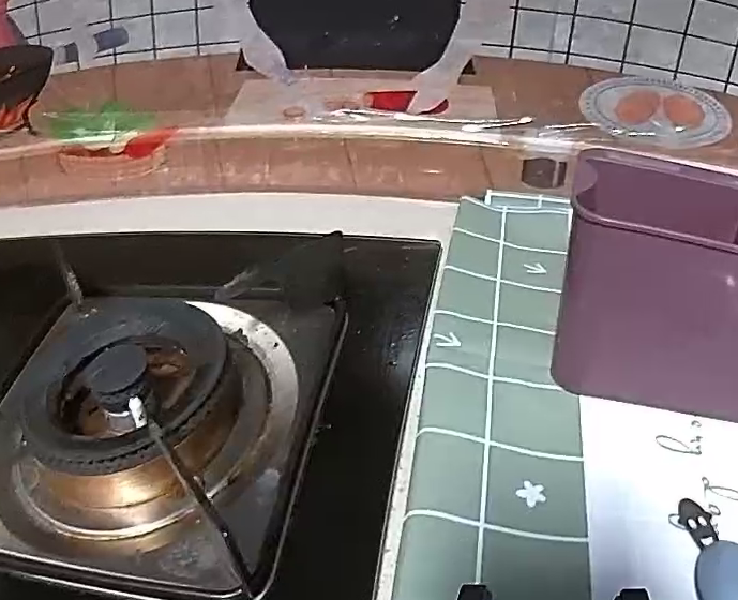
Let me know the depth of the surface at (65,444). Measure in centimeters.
Approximately 28 centimetres
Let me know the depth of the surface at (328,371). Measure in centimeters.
Approximately 35 centimetres
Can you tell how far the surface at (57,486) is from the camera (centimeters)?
Approximately 29 centimetres
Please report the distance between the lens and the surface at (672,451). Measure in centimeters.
Approximately 30 centimetres
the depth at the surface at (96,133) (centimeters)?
Approximately 55 centimetres
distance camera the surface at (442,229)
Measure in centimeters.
Approximately 48 centimetres
